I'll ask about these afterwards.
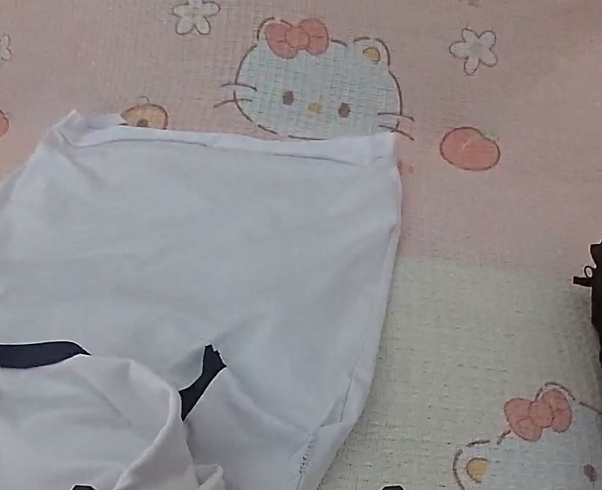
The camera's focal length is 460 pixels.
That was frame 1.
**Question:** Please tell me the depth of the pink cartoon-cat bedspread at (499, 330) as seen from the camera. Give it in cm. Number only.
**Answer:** 27.2

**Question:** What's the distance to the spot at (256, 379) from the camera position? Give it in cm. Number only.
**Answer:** 22.4

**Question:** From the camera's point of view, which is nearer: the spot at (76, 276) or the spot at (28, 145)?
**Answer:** spot at (76, 276)

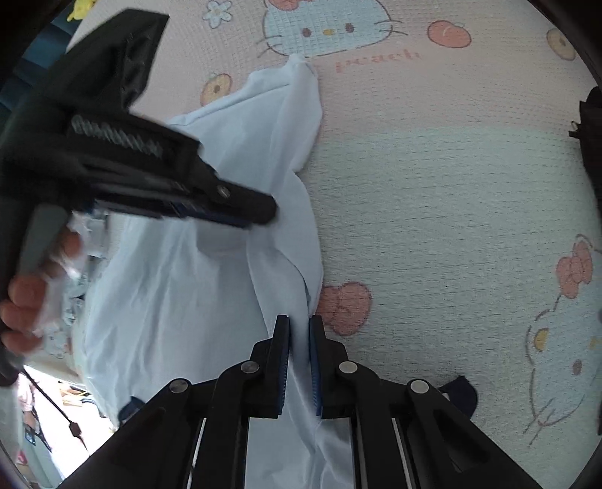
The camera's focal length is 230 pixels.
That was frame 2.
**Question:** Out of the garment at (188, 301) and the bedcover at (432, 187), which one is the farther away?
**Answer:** garment

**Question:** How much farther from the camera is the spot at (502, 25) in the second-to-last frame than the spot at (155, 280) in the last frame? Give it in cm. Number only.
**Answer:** 21.6

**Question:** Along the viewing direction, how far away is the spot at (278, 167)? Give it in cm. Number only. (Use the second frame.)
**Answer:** 16.3

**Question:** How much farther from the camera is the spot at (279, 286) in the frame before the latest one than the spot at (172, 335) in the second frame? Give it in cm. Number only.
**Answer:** 10.3

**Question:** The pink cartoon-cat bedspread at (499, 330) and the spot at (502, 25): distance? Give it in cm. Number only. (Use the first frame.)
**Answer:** 35.2

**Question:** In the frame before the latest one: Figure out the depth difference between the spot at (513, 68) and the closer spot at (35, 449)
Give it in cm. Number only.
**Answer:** 27.4

